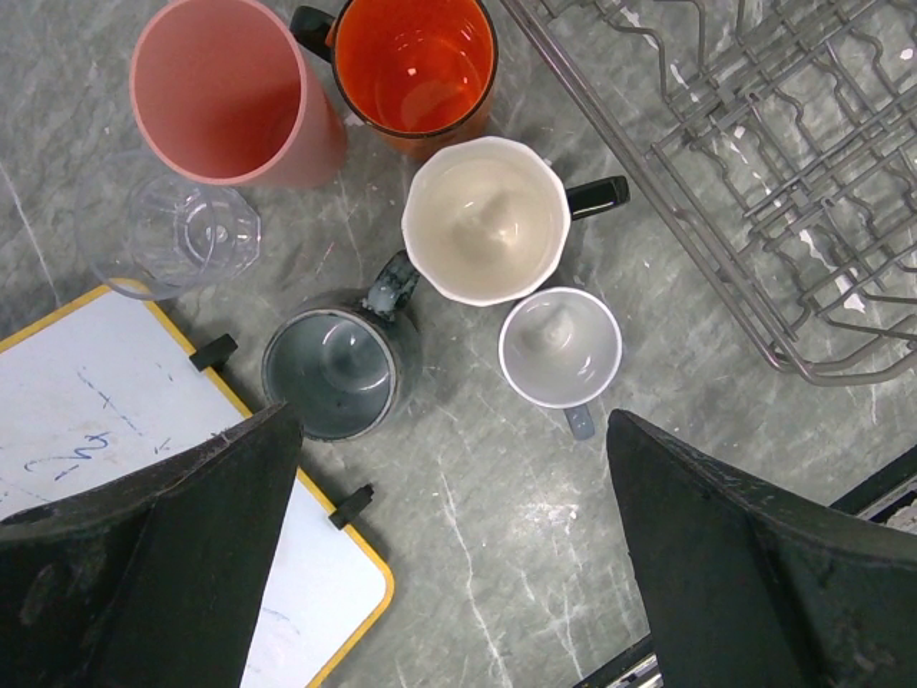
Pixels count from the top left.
Shove the light grey mug at (562,344) toward the dark grey mug at (341,361): does it go right or left in this picture?
Answer:
left
Listing them right to left as the camera sees them, which should I name first, the light grey mug at (562,344) or the orange mug at (416,63)?
Answer:
the light grey mug
If the pink tumbler at (234,111) were moved farther out on its current side of the gripper, which way would it go in the image, left or right?
Answer:
left
